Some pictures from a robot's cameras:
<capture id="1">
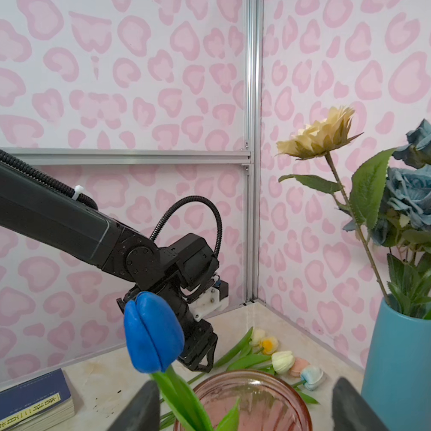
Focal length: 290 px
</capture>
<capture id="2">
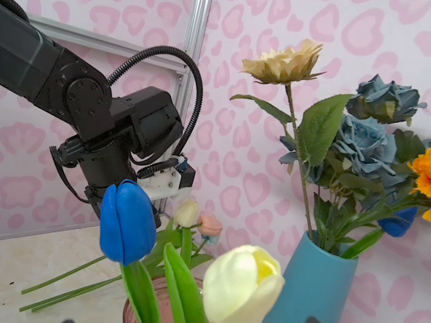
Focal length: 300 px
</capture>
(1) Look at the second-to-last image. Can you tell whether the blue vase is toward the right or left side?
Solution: Right
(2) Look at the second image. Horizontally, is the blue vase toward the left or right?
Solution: Right
